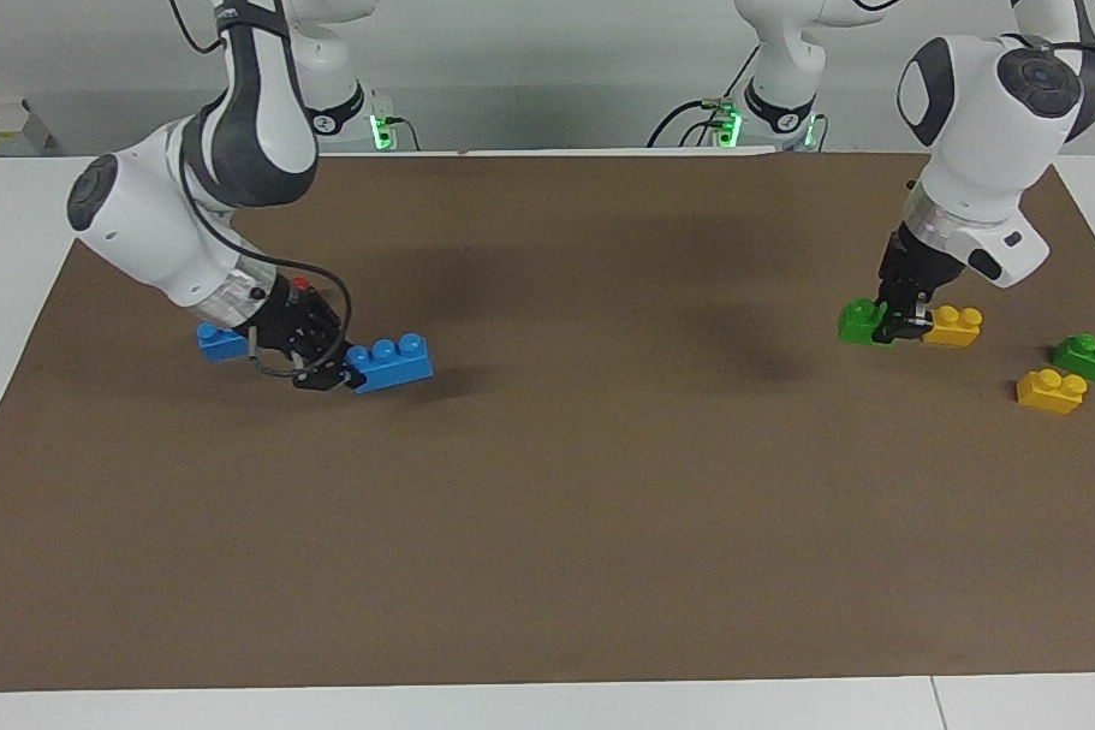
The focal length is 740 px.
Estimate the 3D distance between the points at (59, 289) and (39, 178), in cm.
24.6
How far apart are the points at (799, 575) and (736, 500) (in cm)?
10.8
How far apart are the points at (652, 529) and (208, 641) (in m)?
0.51
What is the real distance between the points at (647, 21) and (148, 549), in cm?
148.6
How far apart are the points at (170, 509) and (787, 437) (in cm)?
76.7
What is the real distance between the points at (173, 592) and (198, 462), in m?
0.16
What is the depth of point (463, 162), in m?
1.23
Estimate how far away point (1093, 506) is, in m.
0.91
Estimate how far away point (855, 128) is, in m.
2.06
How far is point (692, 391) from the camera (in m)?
0.99
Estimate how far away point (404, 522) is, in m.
0.88
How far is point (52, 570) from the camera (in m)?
0.84
